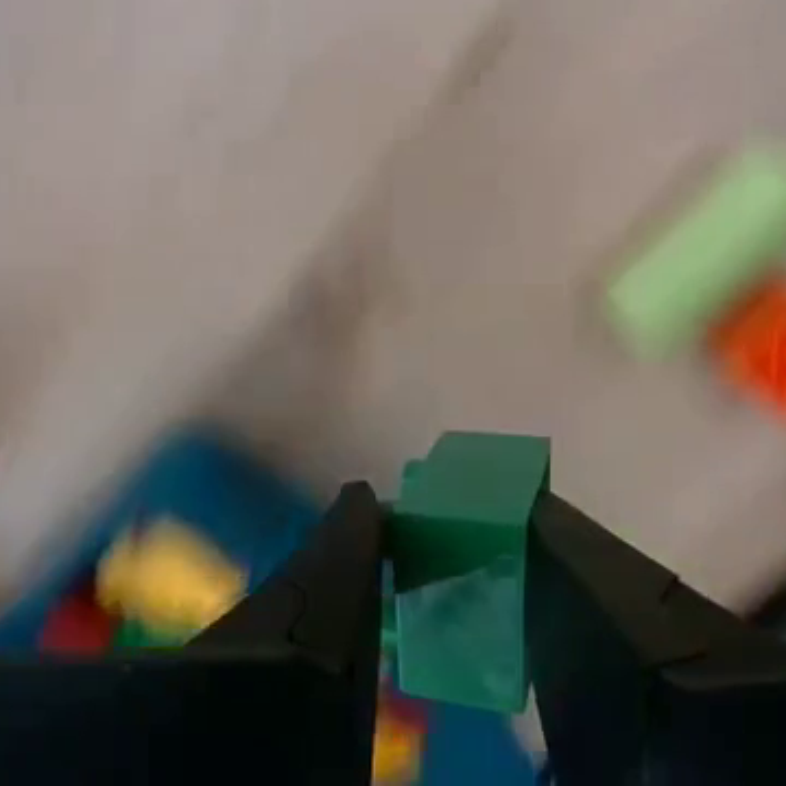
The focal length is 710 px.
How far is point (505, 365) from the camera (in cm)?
23.7
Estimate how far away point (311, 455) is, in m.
0.250
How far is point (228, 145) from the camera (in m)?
0.203
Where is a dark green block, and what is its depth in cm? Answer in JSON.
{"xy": [472, 573], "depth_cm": 9.7}
